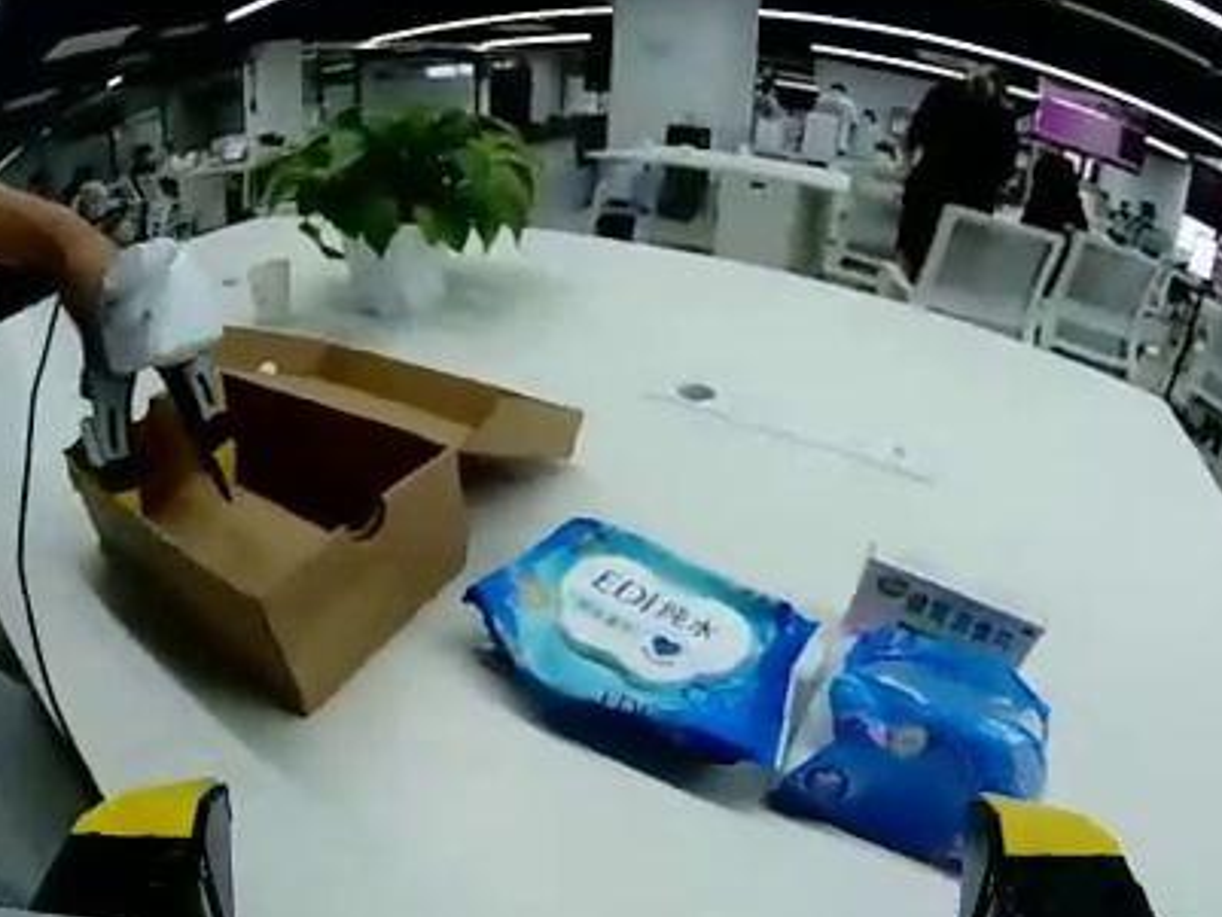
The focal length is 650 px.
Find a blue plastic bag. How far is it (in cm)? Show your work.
Pixel: (601, 616)
Edge pixels: (486, 577), (789, 690)
Span in the image = sqrt((789 - 486)^2 + (690 - 577)^2) = 323 px
Actual span ≈ 17.0 cm
Depth = focal length * actual span / span in the image = 650 * 17.0 / 323 = 34.2 cm
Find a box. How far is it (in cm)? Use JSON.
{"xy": [358, 537], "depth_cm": 31.4}
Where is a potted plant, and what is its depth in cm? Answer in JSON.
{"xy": [425, 181], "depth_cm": 71.4}
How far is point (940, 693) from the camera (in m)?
0.256
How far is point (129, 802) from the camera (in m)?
0.080
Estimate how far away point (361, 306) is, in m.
0.855
